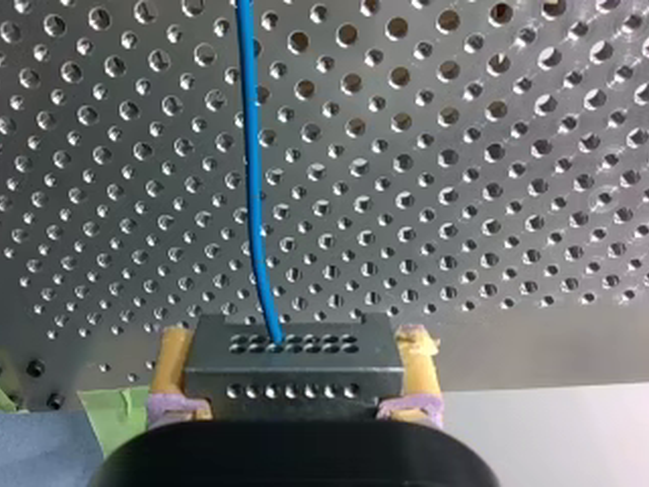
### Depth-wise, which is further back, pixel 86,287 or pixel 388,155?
pixel 86,287

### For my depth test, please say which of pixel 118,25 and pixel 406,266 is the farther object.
pixel 406,266

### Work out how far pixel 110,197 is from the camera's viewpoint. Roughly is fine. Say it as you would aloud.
two hundred ninety-nine millimetres

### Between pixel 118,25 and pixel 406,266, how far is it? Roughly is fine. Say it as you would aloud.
one hundred eighty millimetres

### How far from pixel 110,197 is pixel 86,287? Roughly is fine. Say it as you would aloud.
sixty-five millimetres

